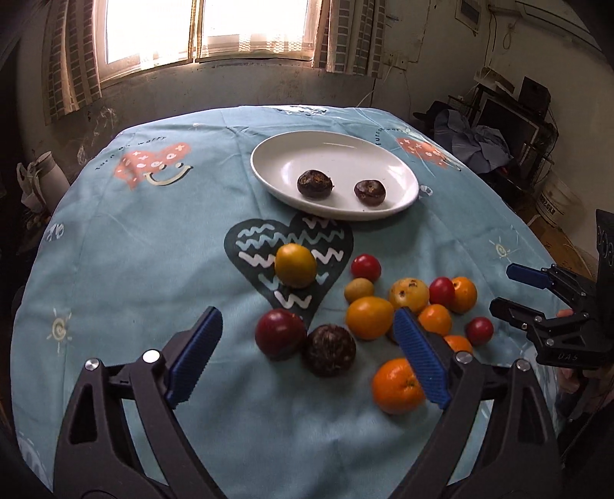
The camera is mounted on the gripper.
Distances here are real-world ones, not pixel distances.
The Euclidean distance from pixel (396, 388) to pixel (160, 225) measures 29 cm.
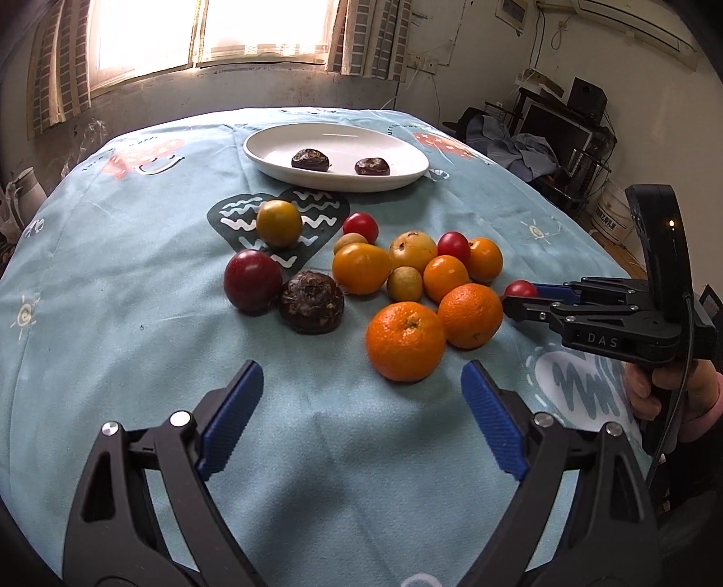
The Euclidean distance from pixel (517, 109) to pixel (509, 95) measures 11 cm.
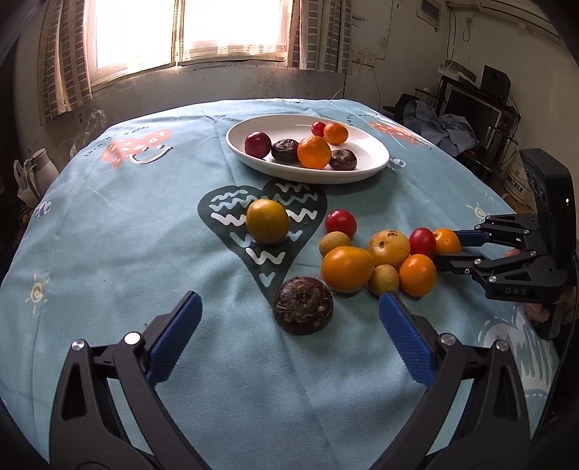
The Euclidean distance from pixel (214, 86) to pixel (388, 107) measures 105 cm.
